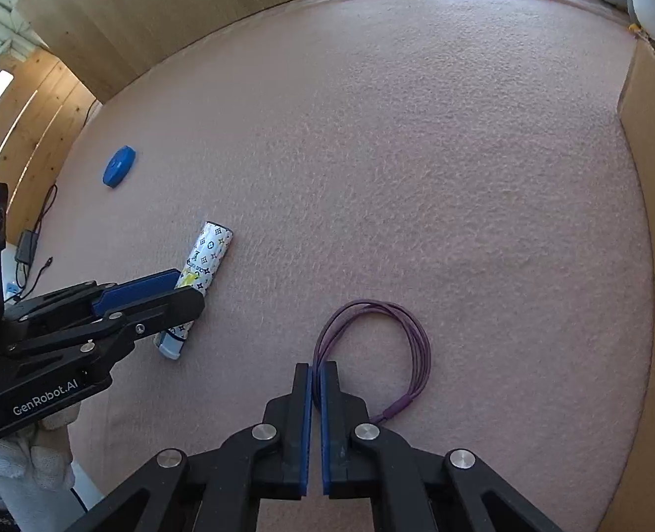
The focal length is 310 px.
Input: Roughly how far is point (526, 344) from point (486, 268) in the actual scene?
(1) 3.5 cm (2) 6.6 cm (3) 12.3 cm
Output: (1)
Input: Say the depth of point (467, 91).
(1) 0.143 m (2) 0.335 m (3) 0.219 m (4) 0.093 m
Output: (1)
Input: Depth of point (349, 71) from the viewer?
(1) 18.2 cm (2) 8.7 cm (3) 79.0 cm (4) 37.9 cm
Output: (1)
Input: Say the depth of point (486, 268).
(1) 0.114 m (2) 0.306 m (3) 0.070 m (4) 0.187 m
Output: (1)
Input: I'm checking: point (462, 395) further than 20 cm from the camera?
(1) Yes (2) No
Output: (2)
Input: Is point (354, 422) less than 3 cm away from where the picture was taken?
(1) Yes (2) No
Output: (2)
